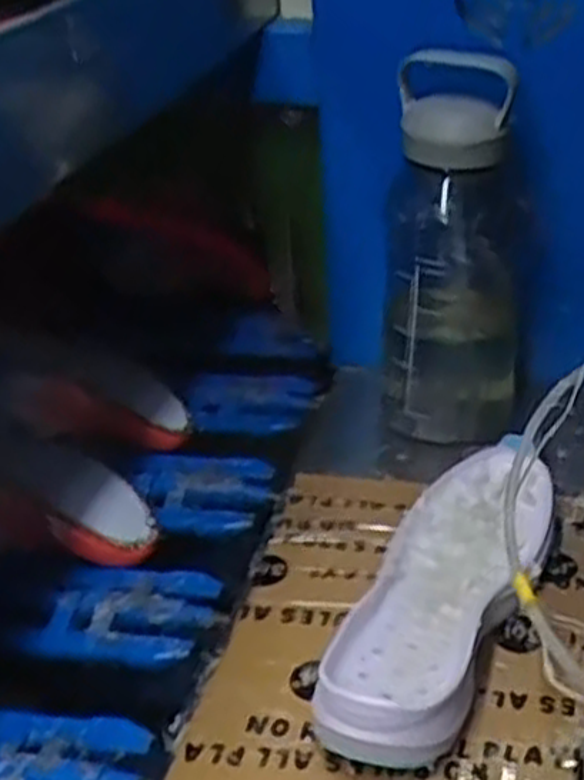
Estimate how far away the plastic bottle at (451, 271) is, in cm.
81.6
